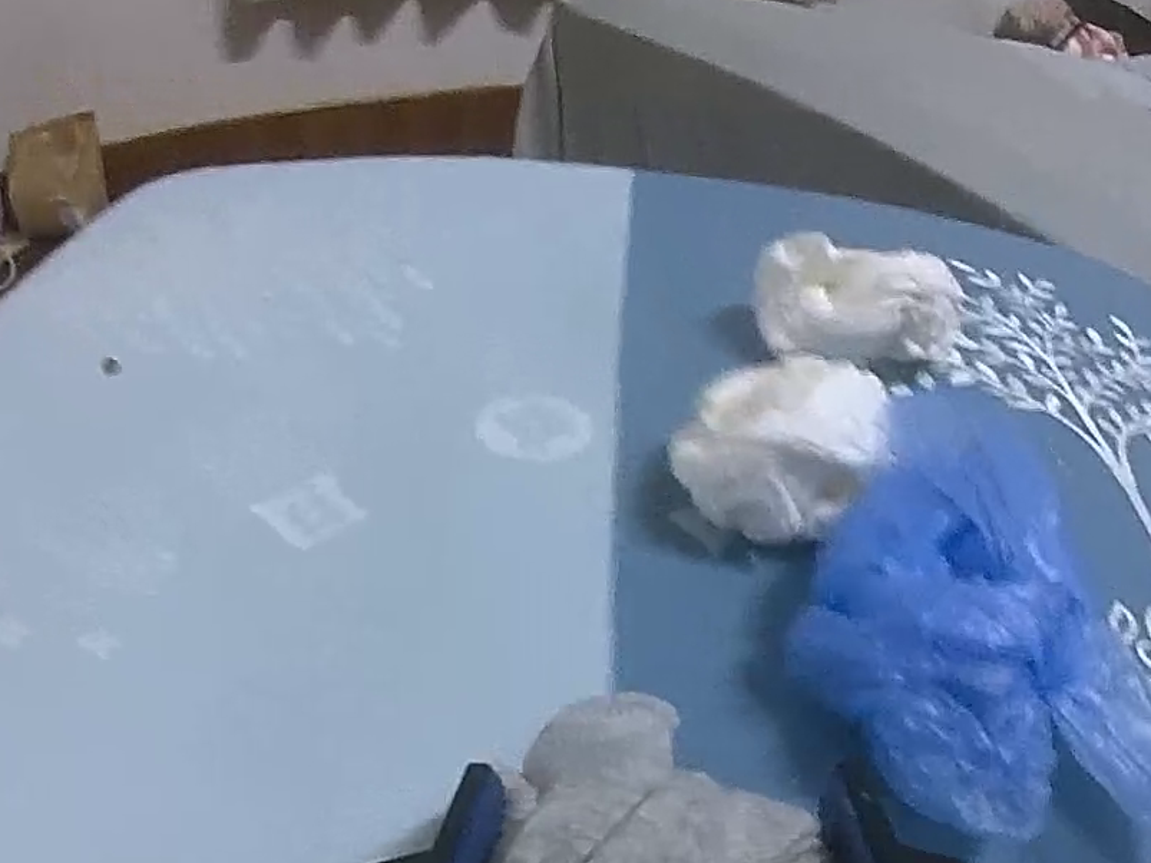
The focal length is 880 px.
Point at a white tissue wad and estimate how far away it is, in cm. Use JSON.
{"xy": [777, 450], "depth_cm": 19.9}
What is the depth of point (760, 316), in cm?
28.6
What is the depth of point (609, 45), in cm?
128.6
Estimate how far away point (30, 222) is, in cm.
144.2
